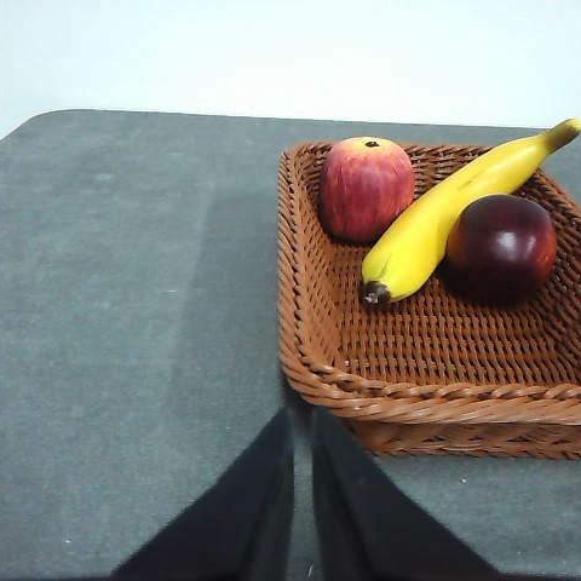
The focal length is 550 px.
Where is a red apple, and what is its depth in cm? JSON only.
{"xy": [367, 187], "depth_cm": 37.0}
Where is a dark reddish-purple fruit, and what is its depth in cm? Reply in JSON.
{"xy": [501, 247], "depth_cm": 31.8}
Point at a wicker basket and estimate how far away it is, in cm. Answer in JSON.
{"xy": [452, 401], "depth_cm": 20.7}
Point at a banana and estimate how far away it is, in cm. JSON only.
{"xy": [439, 217], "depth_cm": 35.7}
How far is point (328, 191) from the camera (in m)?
0.388
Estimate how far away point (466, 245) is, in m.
0.333
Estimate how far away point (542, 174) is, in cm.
39.7
